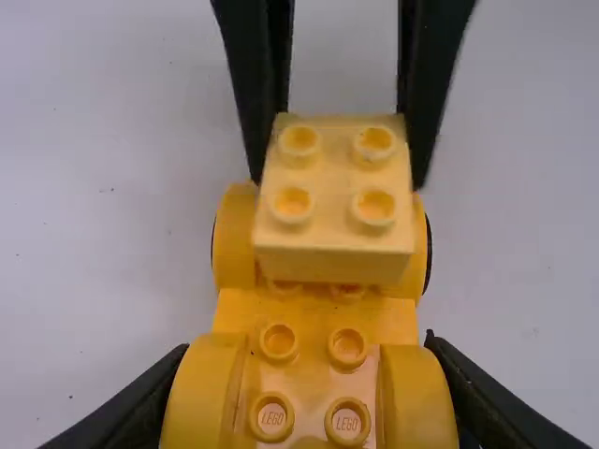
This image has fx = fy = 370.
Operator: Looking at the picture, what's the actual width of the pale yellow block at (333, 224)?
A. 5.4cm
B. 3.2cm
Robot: B
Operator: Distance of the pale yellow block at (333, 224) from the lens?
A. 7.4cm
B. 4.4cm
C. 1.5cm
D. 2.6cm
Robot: A
